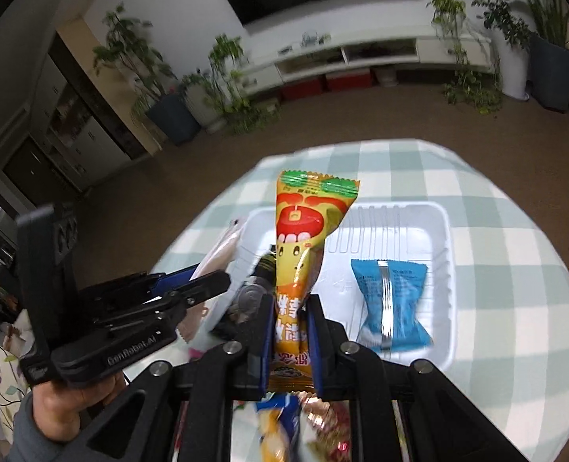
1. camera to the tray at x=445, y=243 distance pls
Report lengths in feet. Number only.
0.7
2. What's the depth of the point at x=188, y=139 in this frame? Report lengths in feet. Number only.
7.2
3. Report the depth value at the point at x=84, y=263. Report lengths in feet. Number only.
6.3
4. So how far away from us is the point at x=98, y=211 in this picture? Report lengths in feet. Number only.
8.3
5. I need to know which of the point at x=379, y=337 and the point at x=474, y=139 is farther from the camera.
point at x=474, y=139
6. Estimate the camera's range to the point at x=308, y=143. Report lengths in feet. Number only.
4.3
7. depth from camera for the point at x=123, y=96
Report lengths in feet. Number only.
6.6
